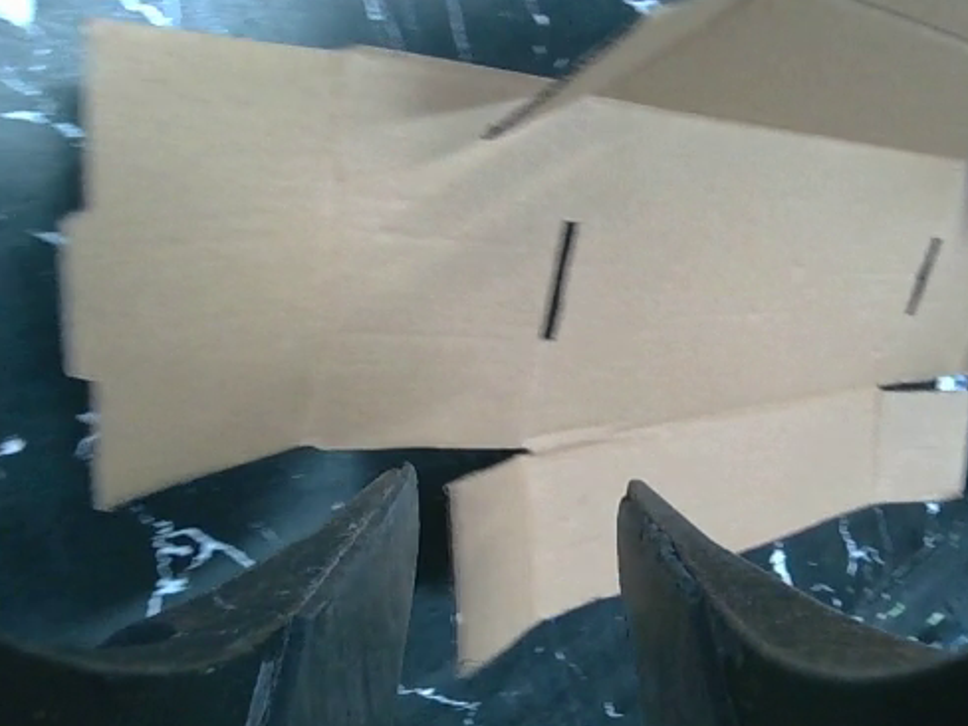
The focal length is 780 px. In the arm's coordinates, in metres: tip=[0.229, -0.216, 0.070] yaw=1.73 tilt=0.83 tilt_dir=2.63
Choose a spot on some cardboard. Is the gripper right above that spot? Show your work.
Cardboard: at (857, 171)
Going straight down, the gripper lands at: (399, 429)
Error right in the image: about 0.157 m
Error up in the image: about 0.063 m
Image right, in the arm's axes = (cos(yaw), sin(yaw)) = (cos(1.73), sin(1.73)) = (-0.159, 0.987)
Image up, in the arm's axes = (-sin(yaw), cos(yaw)) = (-0.987, -0.159)
Move = error right * image right + error up * image up = 0.157 * (-0.159, 0.987) + 0.063 * (-0.987, -0.159) = (-0.087, 0.145) m
Goal = tip + move = (0.229, -0.216) + (-0.087, 0.145) = (0.142, -0.071) m
Length of the move = sqrt((-0.087)^2 + 0.145^2) = 0.169 m
Lined up (within 0.02 m)? 0.169 >= 0.02, so no
